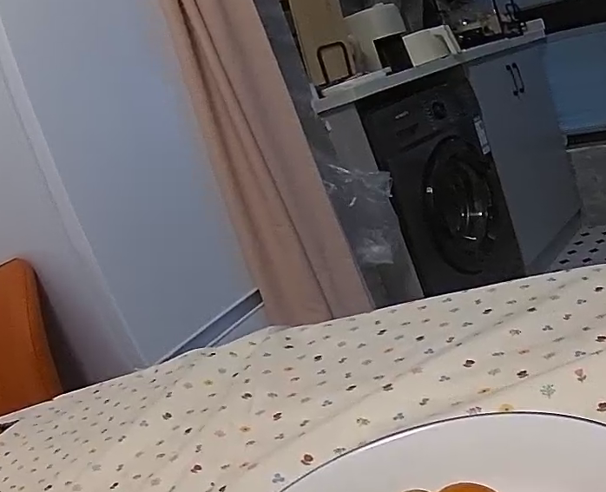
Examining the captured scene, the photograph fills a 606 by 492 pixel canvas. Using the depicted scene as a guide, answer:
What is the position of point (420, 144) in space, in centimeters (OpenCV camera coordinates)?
(33.1, -30.1, 185.8)

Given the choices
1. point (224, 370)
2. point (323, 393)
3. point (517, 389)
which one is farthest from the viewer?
point (224, 370)

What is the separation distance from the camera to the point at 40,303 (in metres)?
1.317

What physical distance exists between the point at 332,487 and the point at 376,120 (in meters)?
1.544

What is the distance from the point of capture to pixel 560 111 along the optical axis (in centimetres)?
268.4

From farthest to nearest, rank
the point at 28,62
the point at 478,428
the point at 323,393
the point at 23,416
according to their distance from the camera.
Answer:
the point at 28,62
the point at 23,416
the point at 323,393
the point at 478,428

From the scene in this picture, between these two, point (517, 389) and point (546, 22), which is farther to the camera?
point (546, 22)

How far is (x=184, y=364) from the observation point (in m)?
0.641

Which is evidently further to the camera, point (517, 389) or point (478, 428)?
point (517, 389)

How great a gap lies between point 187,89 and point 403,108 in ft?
2.403

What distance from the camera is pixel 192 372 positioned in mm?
594

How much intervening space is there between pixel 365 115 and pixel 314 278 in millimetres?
522

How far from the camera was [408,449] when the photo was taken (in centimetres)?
28.8

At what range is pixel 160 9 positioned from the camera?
1.310 m

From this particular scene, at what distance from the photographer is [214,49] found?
1335mm

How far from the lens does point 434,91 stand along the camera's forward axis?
6.377 ft

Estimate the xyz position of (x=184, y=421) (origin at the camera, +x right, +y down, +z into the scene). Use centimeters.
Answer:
(-9.9, 13.8, 51.1)

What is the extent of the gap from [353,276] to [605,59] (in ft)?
5.759

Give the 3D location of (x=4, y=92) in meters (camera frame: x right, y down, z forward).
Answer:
(-0.568, -0.310, 1.118)

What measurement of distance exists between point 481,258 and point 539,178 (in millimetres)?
615

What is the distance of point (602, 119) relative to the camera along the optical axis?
2.580m

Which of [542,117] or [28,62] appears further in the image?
[542,117]

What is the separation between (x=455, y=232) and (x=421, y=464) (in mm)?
1691
